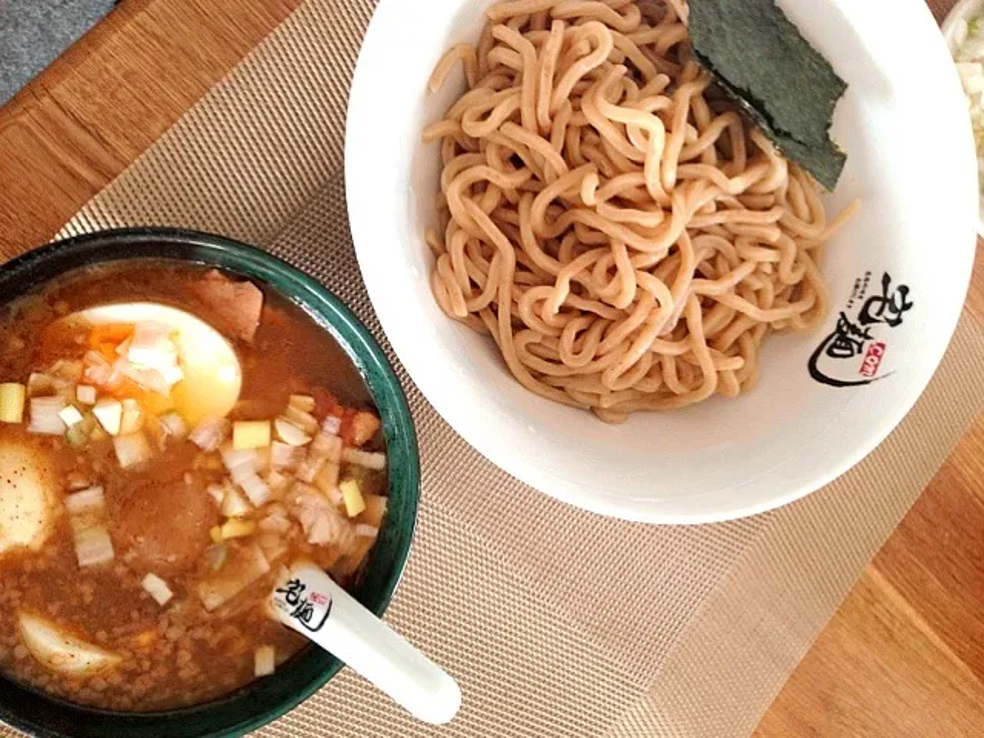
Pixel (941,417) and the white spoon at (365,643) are 28.3 cm apart.
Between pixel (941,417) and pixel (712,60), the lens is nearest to pixel (712,60).
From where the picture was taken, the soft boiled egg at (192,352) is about 58.3 cm away.
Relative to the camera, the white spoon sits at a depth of 53.2 cm.
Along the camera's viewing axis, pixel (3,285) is 55.2 cm out.
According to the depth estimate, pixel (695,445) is 58.6 cm from the camera.
